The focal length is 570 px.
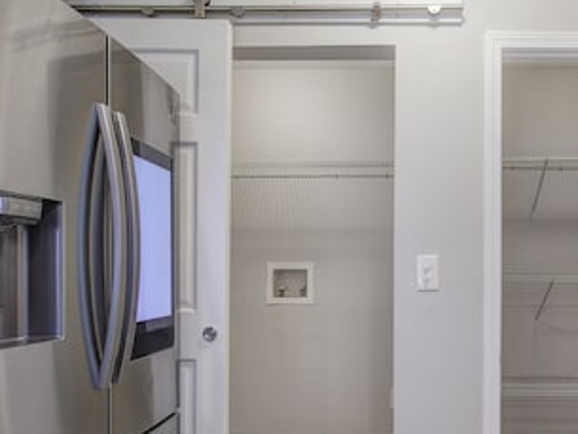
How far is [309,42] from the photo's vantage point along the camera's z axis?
2228 millimetres

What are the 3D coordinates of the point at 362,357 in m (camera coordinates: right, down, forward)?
(0.46, 0.87, 3.44)

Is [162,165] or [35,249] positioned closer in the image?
[35,249]

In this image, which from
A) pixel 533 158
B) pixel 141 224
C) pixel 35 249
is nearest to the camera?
pixel 35 249

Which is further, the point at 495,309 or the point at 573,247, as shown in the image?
the point at 573,247

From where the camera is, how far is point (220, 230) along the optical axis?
7.06ft

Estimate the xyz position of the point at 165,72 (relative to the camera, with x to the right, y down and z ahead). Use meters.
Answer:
(-0.42, -0.51, 2.25)

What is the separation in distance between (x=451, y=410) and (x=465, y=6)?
1519 mm

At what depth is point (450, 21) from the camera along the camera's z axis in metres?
2.10

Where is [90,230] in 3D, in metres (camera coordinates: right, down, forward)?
(-0.45, 0.04, 1.47)

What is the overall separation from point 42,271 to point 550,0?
6.24 ft

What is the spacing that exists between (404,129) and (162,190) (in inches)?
34.3

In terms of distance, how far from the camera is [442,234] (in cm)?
205

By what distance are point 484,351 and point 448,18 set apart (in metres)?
1.25

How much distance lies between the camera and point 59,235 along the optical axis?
4.66 feet

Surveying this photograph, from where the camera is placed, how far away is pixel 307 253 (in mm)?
3577

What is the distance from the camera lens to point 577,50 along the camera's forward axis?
6.57 ft

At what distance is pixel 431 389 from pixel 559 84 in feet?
7.33

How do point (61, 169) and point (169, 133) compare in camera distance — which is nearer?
point (61, 169)

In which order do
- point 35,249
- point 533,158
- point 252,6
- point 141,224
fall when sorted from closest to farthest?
point 35,249
point 141,224
point 252,6
point 533,158

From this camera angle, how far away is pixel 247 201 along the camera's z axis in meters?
3.67

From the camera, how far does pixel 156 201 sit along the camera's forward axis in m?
1.93

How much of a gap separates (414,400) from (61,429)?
1178mm
